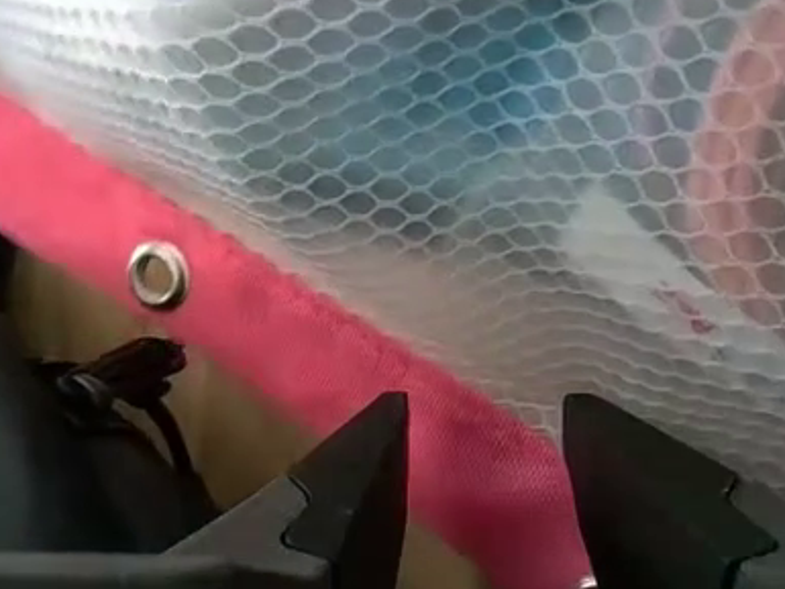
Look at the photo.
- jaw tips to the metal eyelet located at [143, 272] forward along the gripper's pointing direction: 3.6 cm
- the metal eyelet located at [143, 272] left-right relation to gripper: left
